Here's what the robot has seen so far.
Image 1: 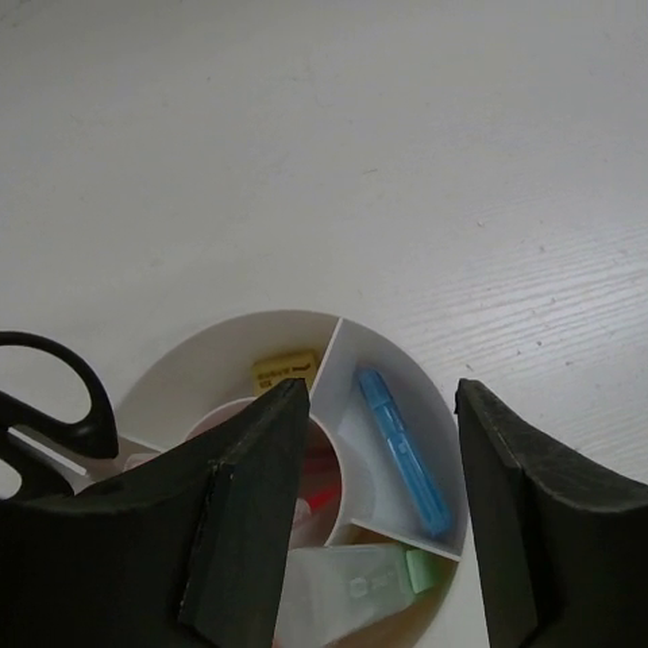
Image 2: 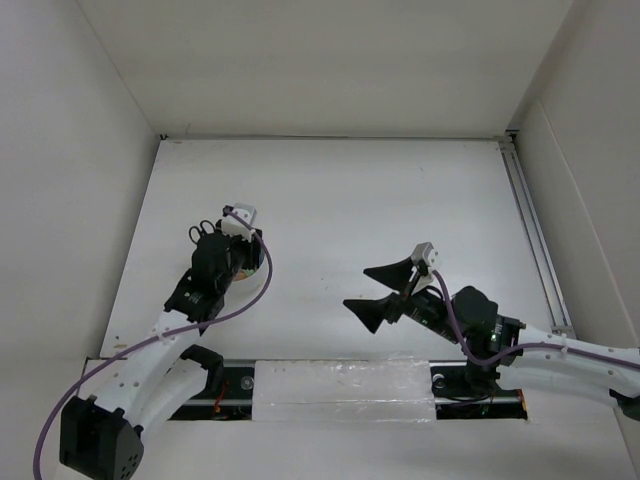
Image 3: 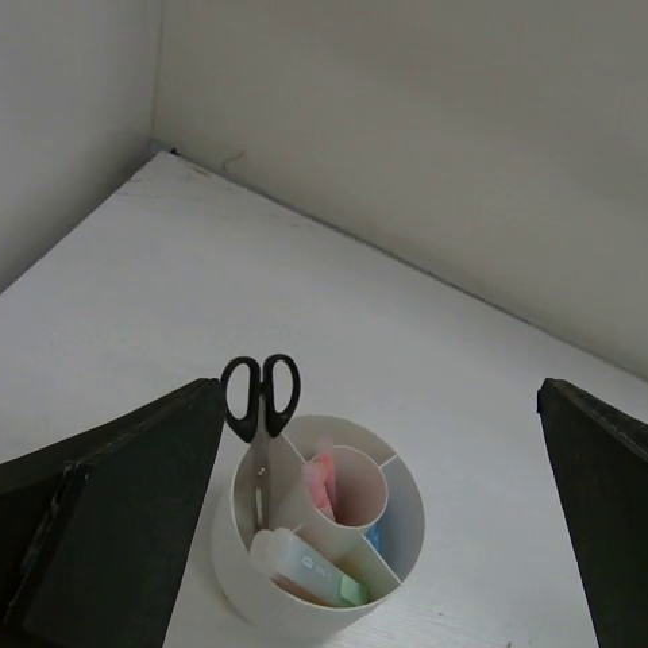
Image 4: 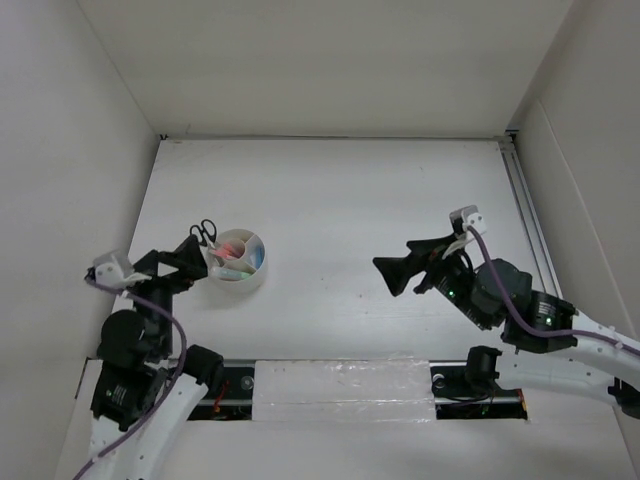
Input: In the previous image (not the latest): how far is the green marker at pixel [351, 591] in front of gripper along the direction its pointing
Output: ~0.7cm
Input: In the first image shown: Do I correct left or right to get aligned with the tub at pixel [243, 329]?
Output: left
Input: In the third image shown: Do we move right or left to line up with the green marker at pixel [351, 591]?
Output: left
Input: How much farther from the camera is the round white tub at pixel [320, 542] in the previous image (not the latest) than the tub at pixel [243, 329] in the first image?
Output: 12.6cm
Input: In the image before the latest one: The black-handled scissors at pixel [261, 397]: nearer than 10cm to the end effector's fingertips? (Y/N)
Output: N
